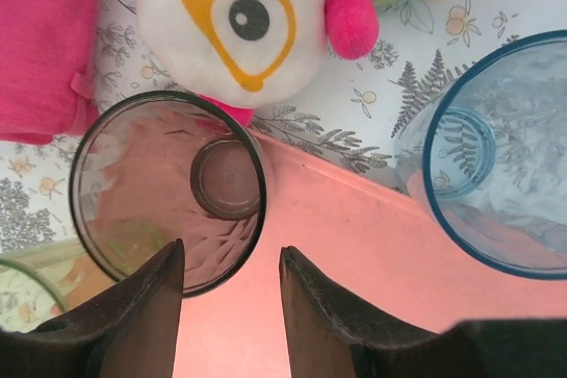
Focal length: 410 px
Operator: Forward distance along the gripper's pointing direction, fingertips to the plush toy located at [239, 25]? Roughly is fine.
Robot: 13 cm.
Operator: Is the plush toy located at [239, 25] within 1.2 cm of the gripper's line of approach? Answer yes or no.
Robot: No.
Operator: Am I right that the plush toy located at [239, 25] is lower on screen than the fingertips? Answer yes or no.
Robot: No.
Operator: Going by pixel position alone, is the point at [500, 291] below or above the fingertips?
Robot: Below.
